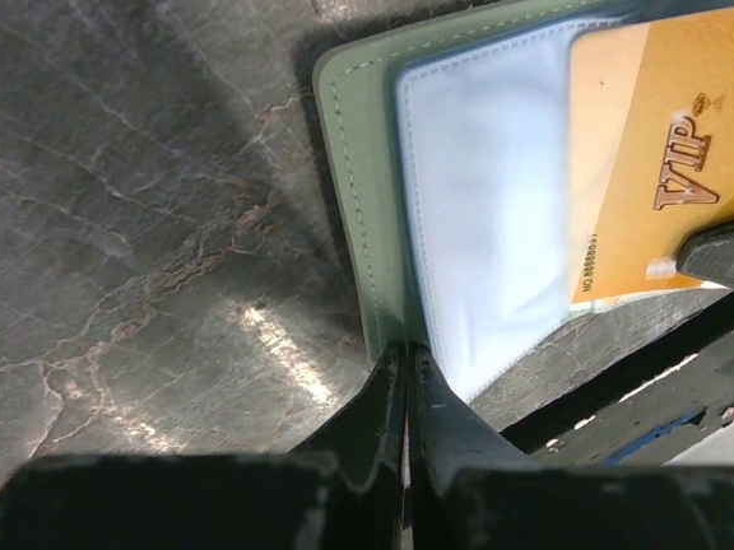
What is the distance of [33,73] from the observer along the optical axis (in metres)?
0.083

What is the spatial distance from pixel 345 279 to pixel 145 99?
57 millimetres

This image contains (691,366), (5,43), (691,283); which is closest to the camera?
(5,43)

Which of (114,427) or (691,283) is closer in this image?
(114,427)

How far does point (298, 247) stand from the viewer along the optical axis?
0.390ft

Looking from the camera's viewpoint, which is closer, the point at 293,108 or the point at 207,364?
the point at 293,108

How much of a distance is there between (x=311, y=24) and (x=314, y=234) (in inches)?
1.66

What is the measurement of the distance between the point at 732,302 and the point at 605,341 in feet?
0.262

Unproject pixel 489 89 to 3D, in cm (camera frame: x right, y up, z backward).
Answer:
(2.4, 3.5, -10.5)

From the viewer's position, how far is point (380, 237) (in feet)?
0.392

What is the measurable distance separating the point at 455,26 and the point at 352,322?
0.073m

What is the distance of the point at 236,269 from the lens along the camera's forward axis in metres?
0.117

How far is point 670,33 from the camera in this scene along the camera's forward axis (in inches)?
4.04

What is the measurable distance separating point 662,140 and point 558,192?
25 millimetres

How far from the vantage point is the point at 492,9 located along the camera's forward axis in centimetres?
9.8

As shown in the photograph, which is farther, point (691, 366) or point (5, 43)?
point (691, 366)

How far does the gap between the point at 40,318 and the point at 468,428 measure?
0.267 ft

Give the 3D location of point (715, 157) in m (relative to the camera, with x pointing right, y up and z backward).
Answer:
(0.081, 0.028, -0.122)

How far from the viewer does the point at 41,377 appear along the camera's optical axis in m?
0.116

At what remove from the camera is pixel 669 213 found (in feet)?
0.444

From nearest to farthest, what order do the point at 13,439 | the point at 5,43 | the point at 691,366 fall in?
the point at 5,43 < the point at 13,439 < the point at 691,366

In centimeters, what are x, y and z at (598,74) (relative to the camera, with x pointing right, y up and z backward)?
(4.7, 4.1, -10.9)

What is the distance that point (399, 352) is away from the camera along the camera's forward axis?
133mm
